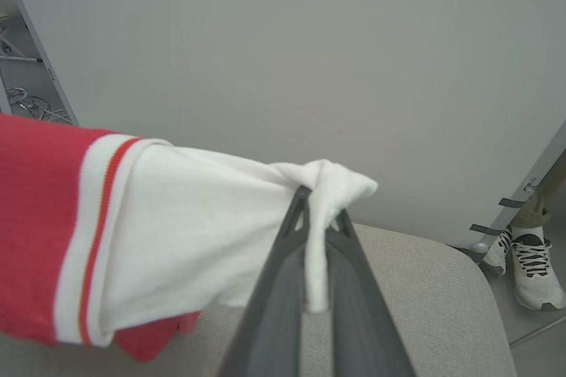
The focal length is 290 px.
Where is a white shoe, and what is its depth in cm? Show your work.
Pixel: (540, 295)
Endpoints: (536, 228), (541, 309)
Size in the image = √((541 − 536)² + (309 − 228)²) = 81 px
Actual size ≈ 23.2 cm
Depth = focal length × actual size / size in the image = 290 × 23.2 / 81 = 83.1 cm
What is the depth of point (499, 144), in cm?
53.8
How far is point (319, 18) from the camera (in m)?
0.499
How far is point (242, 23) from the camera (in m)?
0.543
